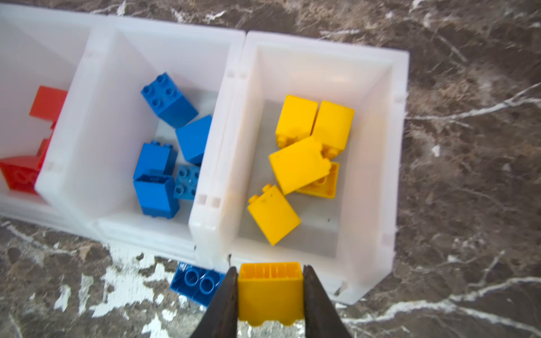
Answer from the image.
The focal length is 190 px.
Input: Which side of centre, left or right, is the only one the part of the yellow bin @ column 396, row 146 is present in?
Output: Right
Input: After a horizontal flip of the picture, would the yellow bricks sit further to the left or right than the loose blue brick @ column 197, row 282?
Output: Left
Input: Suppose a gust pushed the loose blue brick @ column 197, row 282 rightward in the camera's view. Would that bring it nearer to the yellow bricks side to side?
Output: Yes
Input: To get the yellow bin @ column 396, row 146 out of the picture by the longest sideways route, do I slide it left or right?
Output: Left
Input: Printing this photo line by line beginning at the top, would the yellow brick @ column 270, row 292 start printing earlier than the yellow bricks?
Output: No
